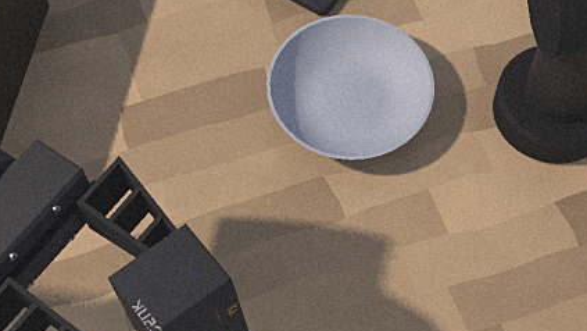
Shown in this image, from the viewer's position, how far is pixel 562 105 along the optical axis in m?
0.916

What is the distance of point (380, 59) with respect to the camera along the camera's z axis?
100.1cm

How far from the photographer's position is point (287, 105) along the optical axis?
0.977 m

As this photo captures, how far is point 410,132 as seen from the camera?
949 millimetres
